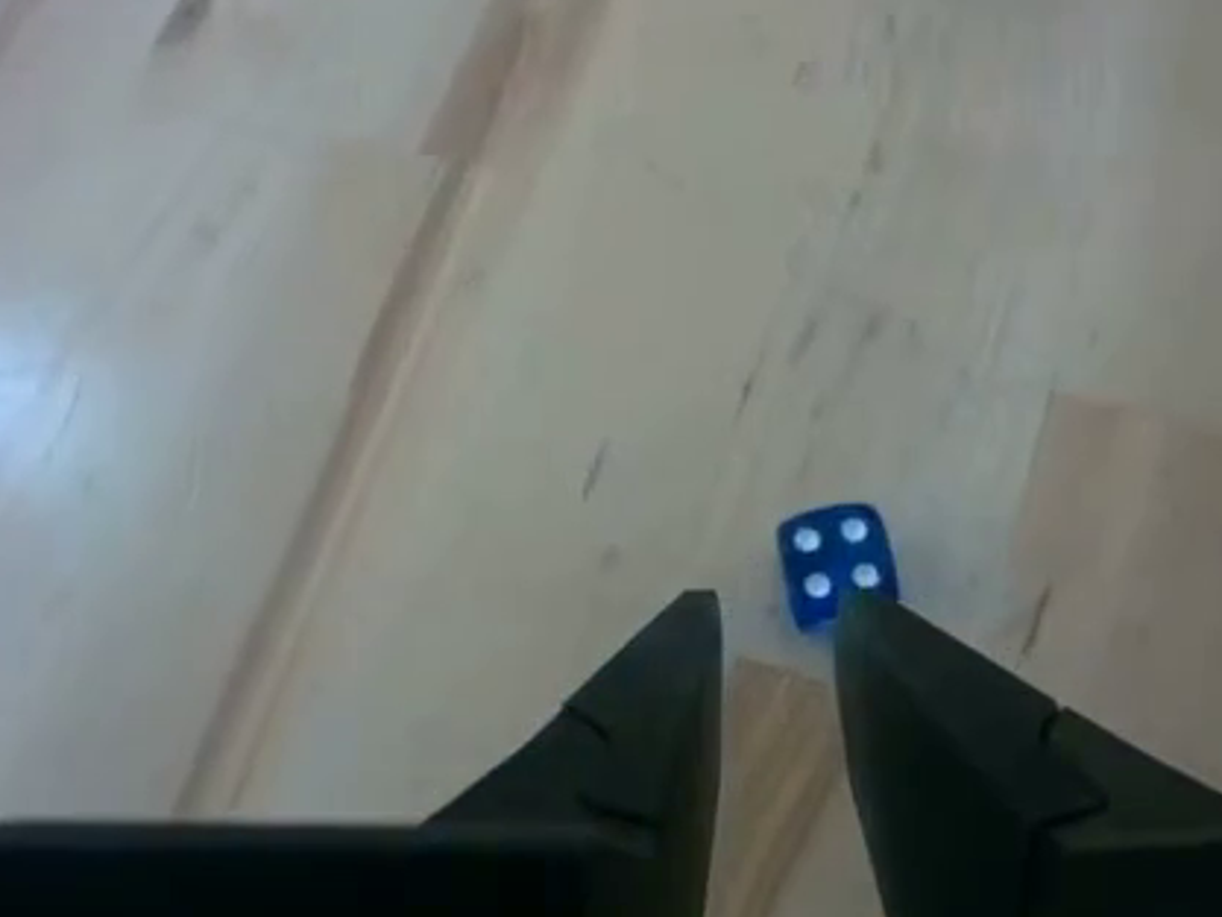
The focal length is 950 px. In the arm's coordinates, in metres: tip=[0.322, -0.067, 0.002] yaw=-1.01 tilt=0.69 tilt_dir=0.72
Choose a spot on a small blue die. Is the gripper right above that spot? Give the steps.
Small blue die: at (833, 540)
Where the gripper would land: (788, 647)
Offset right in the image ≈ 0.006 m
Offset up in the image ≈ 0.014 m
Image right, in the arm's axes = (cos(yaw), sin(yaw)) = (cos(-1.01), sin(-1.01)) = (0.532, -0.847)
Image up, in the arm's axes = (-sin(yaw), cos(yaw)) = (0.847, 0.532)
Move = offset right * image right + offset up * image up = 0.006 * (0.532, -0.847) + 0.014 * (0.847, 0.532) = (0.015, 0.002) m
Target = tip + move = (0.322, -0.067) + (0.015, 0.002) = (0.337, -0.065) m
Distance to move = sqrt(0.015^2 + 0.002^2) = 0.015 m
Lined up (within 0.02 m)? 0.015 < 0.02, so yes
